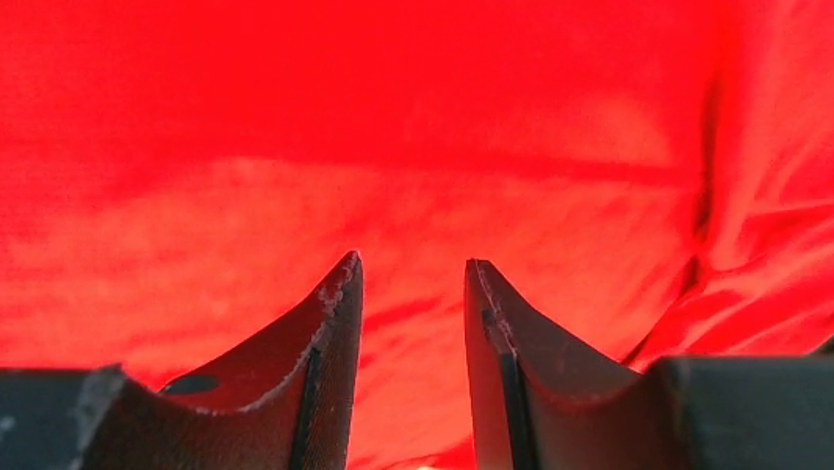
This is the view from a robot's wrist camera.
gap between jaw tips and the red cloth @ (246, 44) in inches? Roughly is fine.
3in

